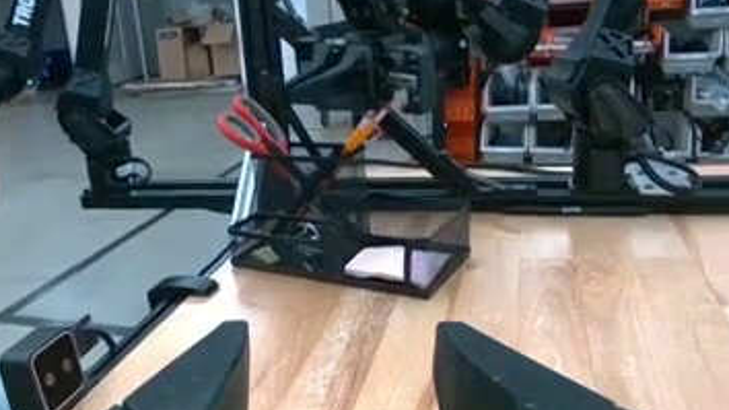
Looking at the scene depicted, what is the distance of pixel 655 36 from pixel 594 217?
1.680m

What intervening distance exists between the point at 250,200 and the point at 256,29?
0.622ft

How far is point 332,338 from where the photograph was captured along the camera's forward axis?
0.499m

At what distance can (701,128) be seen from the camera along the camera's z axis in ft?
7.377

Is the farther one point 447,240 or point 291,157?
point 291,157

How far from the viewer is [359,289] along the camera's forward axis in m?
0.582

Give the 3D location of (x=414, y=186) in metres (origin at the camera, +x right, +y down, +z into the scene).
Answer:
(0.056, -0.021, 0.803)

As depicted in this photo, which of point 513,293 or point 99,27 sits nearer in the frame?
point 513,293

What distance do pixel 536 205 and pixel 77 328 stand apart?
493 mm

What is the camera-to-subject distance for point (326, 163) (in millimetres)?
660

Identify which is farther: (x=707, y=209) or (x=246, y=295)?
(x=707, y=209)

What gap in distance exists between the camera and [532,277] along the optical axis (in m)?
0.589

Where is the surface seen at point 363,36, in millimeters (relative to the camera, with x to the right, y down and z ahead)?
(-3, -155, 624)

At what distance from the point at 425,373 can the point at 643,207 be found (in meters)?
0.378

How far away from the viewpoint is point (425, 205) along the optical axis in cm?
73.7

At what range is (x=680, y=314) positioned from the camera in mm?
513

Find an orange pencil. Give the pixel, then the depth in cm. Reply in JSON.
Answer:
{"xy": [361, 130], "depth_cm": 65.3}

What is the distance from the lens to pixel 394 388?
43.3 centimetres
